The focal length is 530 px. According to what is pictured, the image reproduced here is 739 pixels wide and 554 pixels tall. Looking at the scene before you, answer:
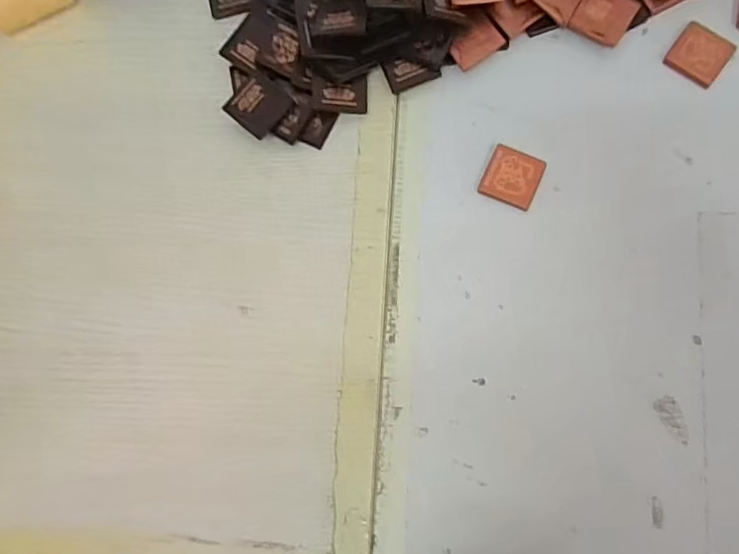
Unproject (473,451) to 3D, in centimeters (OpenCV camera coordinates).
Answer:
(6.2, 10.3, 29.9)

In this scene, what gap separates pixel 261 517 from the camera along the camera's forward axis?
31.7 cm

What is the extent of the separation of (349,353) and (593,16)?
264mm

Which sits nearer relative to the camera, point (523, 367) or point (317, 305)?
point (523, 367)

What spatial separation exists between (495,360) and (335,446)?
4.26 inches

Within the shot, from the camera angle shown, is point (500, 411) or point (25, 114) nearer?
point (500, 411)

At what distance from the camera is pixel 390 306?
329 millimetres

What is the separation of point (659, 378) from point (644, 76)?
0.191 meters

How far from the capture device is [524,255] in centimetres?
32.1

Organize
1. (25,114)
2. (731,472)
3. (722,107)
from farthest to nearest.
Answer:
1. (25,114)
2. (722,107)
3. (731,472)

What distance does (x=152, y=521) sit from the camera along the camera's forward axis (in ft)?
1.079

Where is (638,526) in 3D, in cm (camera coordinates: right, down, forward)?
(15.2, 14.1, 27.2)

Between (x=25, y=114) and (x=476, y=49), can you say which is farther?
(x=25, y=114)

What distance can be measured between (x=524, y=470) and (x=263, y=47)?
0.309 meters

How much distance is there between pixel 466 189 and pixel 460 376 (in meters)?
0.117

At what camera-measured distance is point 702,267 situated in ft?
0.979

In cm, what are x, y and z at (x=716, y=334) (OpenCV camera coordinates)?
(20.6, 3.4, 28.9)

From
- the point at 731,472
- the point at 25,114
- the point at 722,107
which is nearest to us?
the point at 731,472

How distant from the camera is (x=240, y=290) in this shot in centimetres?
35.1

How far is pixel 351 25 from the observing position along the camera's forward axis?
0.343 metres

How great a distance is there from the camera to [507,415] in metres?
0.300

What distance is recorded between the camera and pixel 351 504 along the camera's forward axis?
307mm

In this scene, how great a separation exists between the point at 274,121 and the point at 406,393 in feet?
0.629
